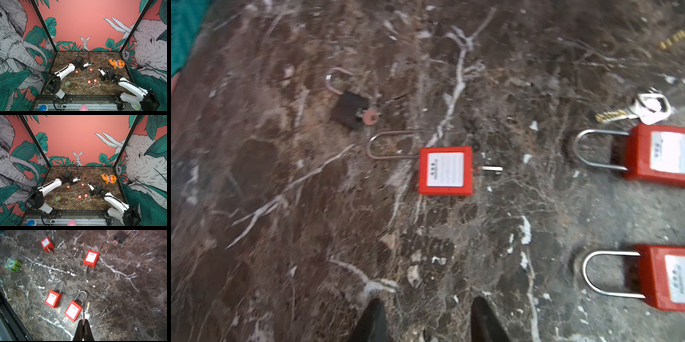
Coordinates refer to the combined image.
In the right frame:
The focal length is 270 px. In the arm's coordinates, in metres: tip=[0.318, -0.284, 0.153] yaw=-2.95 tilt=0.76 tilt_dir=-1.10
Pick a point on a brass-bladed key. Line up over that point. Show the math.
Brass-bladed key: pixel (677, 37)
Spot straight below the gripper: (465, 267)
Gap right in the picture: about 0.188 m
Gap up in the picture: about 0.174 m
Picture right, in the arm's axes = (cos(yaw), sin(yaw)) = (cos(-2.95), sin(-2.95)) = (-0.982, -0.190)
Picture up, in the arm's axes = (-sin(yaw), cos(yaw)) = (0.190, -0.982)
Move = gap right * picture right + gap up * picture up = 0.188 * (-0.982, -0.190) + 0.174 * (0.190, -0.982) = (-0.152, -0.207) m
Goal = tip + move = (0.318, -0.284) + (-0.152, -0.207) = (0.166, -0.491) m
Distance to move = sqrt((-0.152)^2 + (-0.207)^2) = 0.257 m
Lined up before the move (within 0.02 m)? 0.257 >= 0.02, so no
